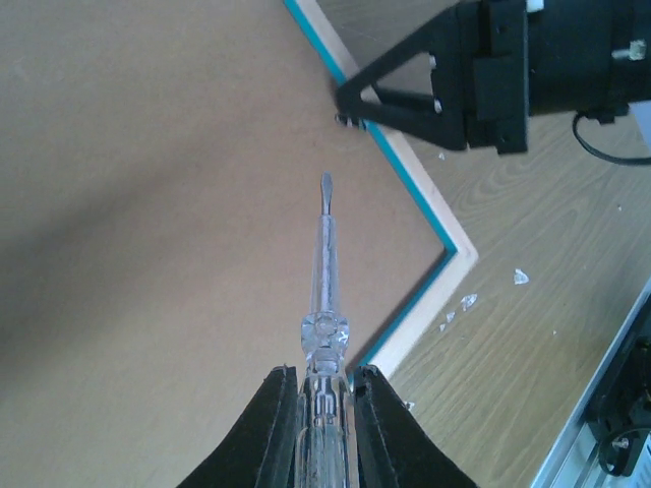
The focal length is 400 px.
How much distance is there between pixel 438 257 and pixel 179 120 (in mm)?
185

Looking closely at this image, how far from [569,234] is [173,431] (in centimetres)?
36.4

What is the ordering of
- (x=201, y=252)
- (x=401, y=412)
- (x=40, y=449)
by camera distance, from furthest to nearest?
(x=201, y=252), (x=40, y=449), (x=401, y=412)

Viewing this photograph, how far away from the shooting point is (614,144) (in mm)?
446

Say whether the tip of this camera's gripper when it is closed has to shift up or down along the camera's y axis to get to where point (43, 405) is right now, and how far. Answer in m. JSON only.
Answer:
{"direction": "down", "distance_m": 0.027}

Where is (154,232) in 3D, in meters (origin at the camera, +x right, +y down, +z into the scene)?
(-0.079, -0.007, 0.185)

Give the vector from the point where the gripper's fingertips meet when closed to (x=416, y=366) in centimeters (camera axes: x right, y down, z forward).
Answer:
(5.8, 4.1, 15.6)

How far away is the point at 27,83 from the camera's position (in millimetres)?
169

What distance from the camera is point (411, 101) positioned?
0.242m

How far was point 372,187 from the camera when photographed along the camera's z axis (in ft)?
0.843

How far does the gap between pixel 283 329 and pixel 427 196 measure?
142 mm

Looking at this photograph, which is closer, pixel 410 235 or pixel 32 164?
pixel 32 164

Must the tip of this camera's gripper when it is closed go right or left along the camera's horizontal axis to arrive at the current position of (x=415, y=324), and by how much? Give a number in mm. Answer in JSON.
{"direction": "right", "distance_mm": 58}

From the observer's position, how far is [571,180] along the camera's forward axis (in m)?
0.385

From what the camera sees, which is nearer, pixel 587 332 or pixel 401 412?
pixel 401 412

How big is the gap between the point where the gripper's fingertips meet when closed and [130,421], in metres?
0.117

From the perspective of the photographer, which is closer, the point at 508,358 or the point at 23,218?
the point at 23,218

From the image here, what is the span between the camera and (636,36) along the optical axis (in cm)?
16.2

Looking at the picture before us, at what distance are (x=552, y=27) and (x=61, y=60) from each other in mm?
218

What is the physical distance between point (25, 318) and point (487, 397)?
27.5 cm

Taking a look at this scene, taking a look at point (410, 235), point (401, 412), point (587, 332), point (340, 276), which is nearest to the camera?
point (401, 412)

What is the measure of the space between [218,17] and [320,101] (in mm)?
73

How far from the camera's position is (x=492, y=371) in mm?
286

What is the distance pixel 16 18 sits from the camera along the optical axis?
0.559 ft

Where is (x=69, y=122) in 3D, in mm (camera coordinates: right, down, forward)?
(-112, -56, 174)

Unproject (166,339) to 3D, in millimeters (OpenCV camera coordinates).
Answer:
(-71, 41, 180)

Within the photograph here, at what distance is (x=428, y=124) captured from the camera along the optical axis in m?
0.207
